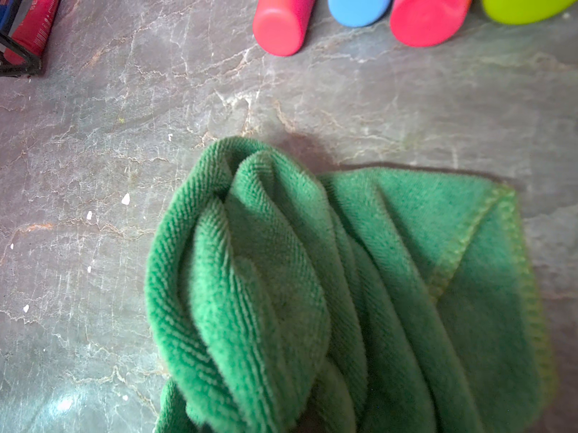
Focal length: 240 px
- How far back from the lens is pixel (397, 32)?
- 11.2 cm
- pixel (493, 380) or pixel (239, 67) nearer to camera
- pixel (493, 380)
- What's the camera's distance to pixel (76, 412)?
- 16.6 cm
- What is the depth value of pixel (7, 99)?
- 31.1 cm
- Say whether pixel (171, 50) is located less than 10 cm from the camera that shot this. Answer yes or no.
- no
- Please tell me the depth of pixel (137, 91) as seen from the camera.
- 19.7 cm
